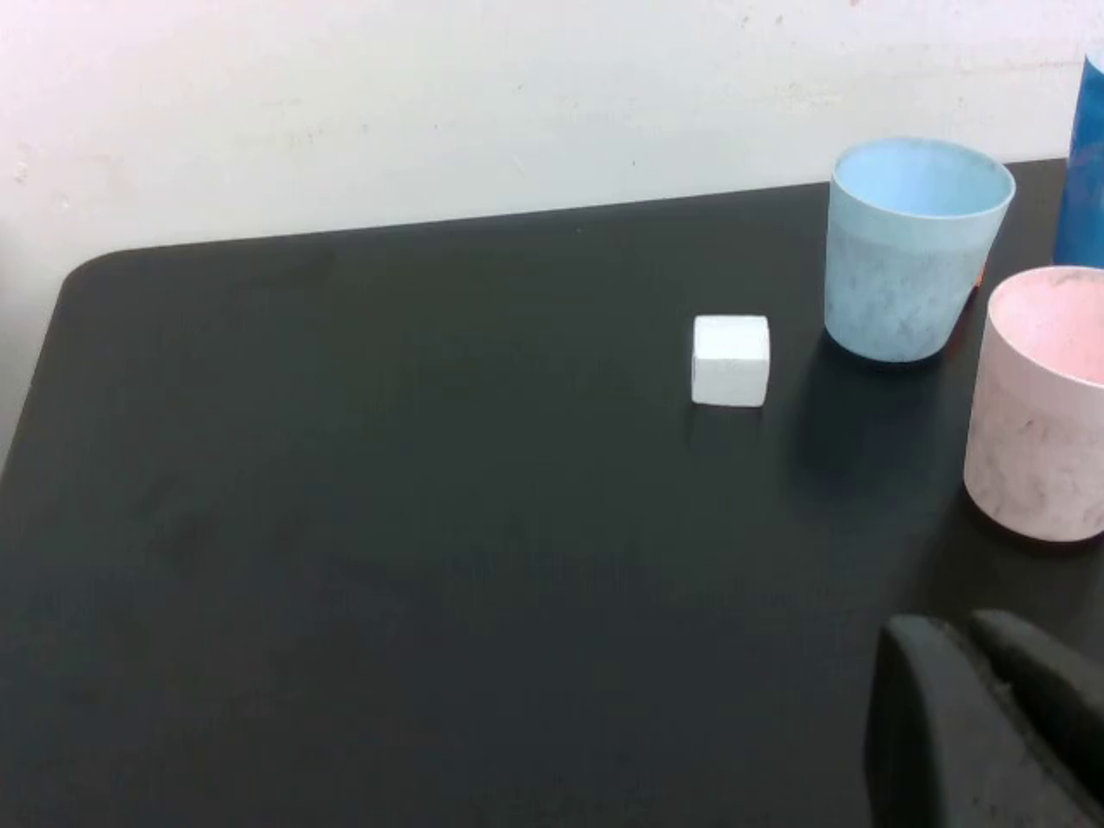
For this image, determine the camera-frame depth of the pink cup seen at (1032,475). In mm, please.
399
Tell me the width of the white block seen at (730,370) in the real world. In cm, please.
3.4
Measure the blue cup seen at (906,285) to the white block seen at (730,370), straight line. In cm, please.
8.7
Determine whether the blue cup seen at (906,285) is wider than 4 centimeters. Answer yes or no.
Yes.
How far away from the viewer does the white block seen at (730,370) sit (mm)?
484
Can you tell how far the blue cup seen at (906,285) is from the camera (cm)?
47.8
